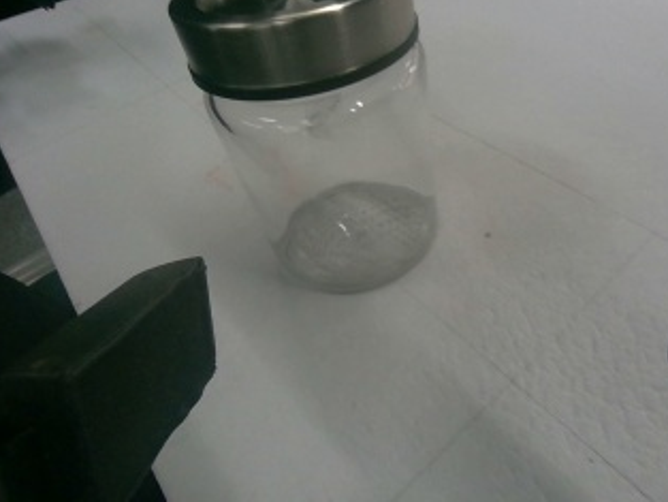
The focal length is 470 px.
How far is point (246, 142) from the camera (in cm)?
14.2
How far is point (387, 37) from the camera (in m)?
0.12
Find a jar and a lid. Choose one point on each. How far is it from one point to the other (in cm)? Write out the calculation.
Jar: pixel (306, 58), depth: about 11.8 cm
Lid: pixel (278, 43), depth: about 11.5 cm
Difference in the image plane: about 0.7 cm
Depth difference = 11.8 - 11.5 = 0.3 cm
Distance = sqrt(difference in the image plane^2 + depth difference^2) = sqrt(0.7^2 + 0.3^2) = 0.8 cm
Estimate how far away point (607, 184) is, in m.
0.21
